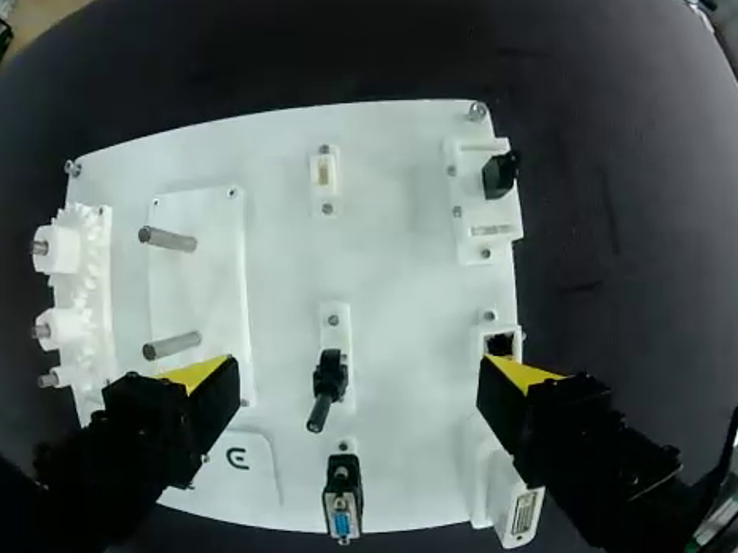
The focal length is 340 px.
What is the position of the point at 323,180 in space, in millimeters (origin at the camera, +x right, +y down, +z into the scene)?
(-22, -46, 156)

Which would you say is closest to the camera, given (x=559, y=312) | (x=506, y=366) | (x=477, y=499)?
(x=506, y=366)

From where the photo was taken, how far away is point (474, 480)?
0.142 m

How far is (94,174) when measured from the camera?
169mm

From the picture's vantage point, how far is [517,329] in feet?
0.481

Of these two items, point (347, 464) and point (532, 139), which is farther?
point (532, 139)

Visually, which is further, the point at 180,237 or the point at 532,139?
the point at 532,139

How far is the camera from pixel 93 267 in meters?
0.157

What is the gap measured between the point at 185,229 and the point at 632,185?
28.2 cm

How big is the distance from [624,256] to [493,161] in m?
0.128

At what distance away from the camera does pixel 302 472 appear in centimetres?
16.5

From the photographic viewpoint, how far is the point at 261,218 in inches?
6.57

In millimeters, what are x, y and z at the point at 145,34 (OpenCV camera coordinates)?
(-188, -194, 177)

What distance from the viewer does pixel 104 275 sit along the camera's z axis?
16.3 centimetres

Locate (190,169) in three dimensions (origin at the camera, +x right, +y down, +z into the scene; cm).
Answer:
(-10.4, -6.0, 16.8)

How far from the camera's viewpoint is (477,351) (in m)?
0.150

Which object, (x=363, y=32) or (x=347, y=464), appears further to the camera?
(x=363, y=32)

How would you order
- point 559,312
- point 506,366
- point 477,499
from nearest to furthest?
point 506,366 < point 477,499 < point 559,312

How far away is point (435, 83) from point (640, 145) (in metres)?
0.161

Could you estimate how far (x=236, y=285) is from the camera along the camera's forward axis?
0.530 ft

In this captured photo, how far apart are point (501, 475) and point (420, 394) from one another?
0.061 m

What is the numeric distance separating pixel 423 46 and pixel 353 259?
14.3 centimetres

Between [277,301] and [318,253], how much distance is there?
0.106 ft
